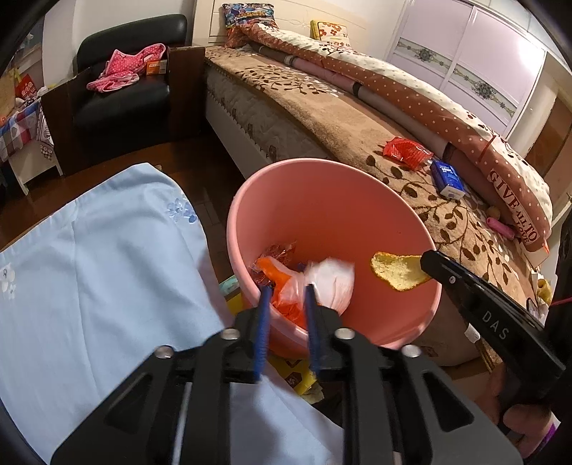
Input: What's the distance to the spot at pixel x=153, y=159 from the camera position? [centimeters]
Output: 93.5
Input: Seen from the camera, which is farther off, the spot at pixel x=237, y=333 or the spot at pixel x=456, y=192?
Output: spot at pixel x=456, y=192
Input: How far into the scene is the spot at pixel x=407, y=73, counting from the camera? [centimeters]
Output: 41.2
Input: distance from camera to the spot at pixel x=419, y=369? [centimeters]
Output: 5.4
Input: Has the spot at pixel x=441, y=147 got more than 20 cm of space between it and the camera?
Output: Yes.
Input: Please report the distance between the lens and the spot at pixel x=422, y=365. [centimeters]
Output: 5.5
